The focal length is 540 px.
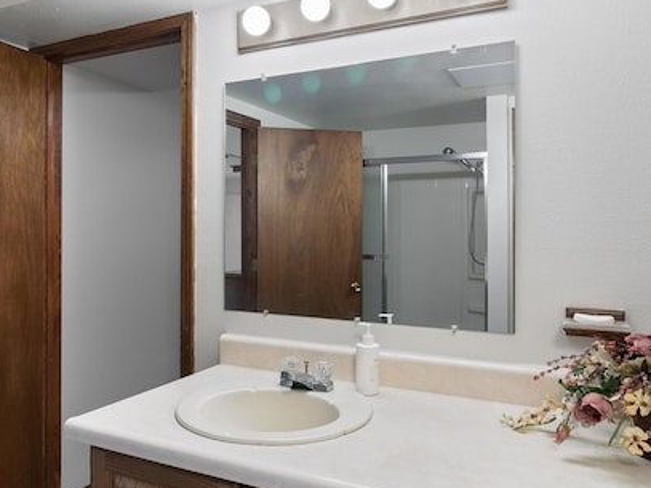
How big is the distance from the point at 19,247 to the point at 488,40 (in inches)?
69.6

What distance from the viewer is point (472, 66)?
1.46 meters

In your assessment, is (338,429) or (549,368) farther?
(549,368)

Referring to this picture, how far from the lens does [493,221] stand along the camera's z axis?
145 cm

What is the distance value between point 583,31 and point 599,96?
0.17 meters

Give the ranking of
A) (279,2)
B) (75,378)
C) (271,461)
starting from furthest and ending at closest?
(75,378), (279,2), (271,461)

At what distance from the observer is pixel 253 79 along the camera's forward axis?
1.75 metres

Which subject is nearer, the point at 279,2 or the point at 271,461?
the point at 271,461

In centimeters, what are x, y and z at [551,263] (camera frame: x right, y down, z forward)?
(56, 5, 139)

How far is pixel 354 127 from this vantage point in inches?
63.7

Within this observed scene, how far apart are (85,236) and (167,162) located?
2.20 ft

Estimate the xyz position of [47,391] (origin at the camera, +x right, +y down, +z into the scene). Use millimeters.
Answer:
(-1140, 602, 2169)

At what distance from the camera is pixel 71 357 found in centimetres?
238

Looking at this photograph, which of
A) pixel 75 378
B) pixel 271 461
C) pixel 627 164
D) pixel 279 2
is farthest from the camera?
pixel 75 378

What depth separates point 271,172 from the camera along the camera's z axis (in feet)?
5.74

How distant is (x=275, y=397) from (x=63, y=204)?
143cm

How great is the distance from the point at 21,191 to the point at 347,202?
1.28 meters

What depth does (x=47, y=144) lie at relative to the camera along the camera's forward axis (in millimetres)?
2161

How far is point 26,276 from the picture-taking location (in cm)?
203

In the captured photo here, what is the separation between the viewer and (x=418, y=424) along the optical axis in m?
1.23

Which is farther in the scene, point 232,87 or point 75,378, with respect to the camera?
point 75,378

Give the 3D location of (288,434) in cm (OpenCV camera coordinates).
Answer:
(-8, 39, 111)

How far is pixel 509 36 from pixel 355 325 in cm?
89
